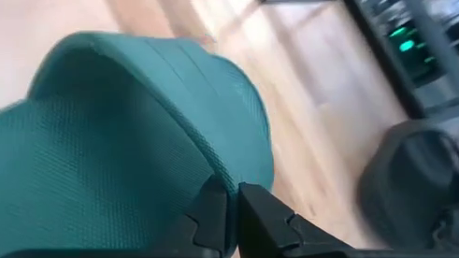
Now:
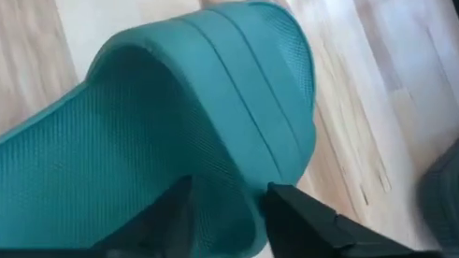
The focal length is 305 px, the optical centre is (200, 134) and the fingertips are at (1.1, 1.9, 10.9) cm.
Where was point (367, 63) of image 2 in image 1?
[294, 84]
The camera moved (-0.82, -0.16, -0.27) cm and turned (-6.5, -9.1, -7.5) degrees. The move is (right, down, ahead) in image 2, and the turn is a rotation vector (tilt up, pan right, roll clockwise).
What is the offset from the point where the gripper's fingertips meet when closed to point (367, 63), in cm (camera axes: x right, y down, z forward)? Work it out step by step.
In image 1: (294, 84)
Lens distortion: small
With the camera's turn undone = (294, 84) rotated by (6.5, 9.1, 7.5) degrees = (362, 60)
Shift in x = 362 - 367 = -5 px, too small to triangulate
Estimated depth: about 27.5 cm
Right of the camera: about 15.3 cm
Down from the camera: about -6.5 cm
From the fingertips = (right, down, depth) - fingertips = (15.3, -6.5, 27.5) - (1.1, 1.9, 10.9) = (14.2, -8.4, 16.6) cm
Would closing now pinch that exact spot? no
